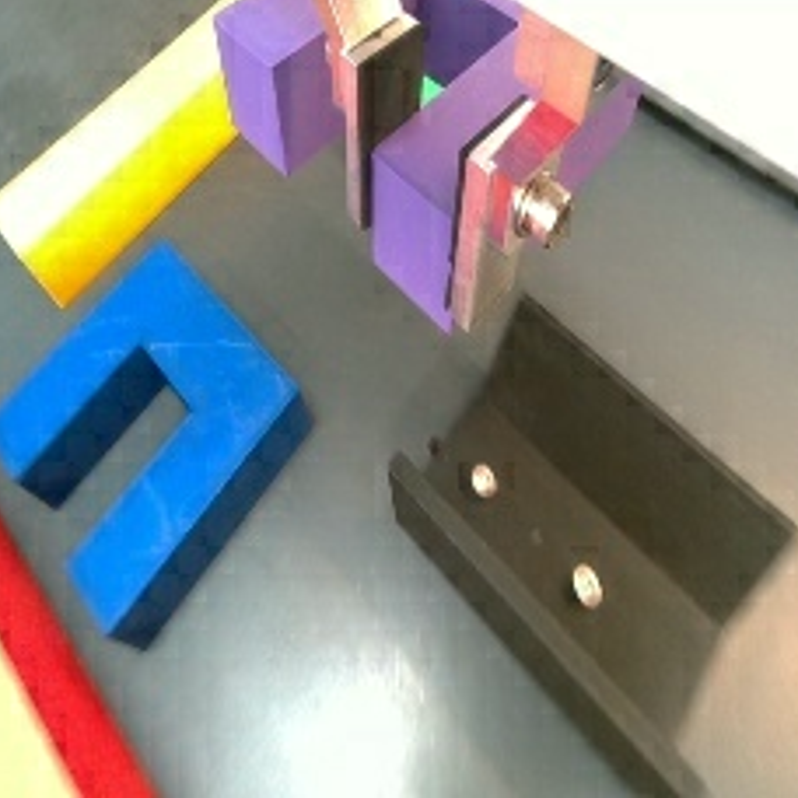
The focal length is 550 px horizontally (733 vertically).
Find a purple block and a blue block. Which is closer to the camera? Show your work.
Purple block: pixel (278, 68), depth: about 16.6 cm
Blue block: pixel (162, 327), depth: about 24.9 cm
Compare the depths: 16.6 < 24.9
Closer: purple block
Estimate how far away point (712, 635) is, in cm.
20.7
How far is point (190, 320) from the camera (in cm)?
25.0
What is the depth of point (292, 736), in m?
0.210
